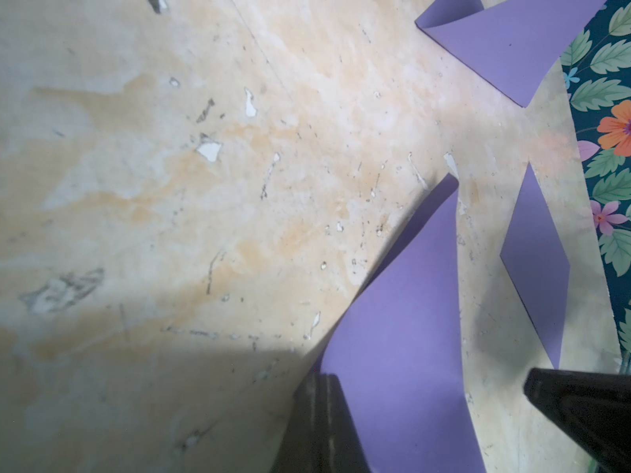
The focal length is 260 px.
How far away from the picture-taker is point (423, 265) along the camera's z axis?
0.133m

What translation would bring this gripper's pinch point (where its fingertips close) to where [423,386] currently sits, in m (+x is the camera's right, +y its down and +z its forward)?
(0.045, 0.012, 0.021)

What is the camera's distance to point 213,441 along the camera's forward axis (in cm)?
7.5

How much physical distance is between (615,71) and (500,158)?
18.37 inches

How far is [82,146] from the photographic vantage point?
7.1 centimetres

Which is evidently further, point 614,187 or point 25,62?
point 614,187

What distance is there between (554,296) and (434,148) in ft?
0.692

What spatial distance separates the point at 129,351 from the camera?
0.229ft

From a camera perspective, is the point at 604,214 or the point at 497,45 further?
the point at 604,214

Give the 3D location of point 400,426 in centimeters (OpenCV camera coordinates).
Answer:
(3.5, 7.2, 10.6)

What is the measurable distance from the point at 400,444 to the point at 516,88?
1.042ft

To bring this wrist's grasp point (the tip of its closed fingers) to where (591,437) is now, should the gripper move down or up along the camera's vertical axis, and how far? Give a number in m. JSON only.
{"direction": "down", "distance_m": 0.030}

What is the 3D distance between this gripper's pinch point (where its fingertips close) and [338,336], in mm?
17

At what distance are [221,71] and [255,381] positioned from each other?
0.099m

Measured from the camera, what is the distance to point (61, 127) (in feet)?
0.227

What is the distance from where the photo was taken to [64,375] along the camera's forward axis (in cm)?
6.3

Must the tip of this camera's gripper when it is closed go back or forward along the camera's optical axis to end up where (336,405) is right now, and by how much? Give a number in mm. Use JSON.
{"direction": "back", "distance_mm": 18}

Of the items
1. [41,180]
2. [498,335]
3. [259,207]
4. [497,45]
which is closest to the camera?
[41,180]

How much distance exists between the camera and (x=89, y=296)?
68 mm

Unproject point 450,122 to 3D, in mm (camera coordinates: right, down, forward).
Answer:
(96, -76, 184)

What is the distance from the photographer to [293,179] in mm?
104

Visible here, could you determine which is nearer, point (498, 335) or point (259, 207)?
point (259, 207)

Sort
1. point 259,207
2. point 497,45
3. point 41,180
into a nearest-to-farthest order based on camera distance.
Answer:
point 41,180 → point 259,207 → point 497,45

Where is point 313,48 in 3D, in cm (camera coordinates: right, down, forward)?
(-0.1, -8.0, 12.1)

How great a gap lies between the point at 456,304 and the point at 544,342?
157mm

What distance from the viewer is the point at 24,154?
0.211 ft

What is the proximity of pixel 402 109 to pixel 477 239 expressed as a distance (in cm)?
10.1
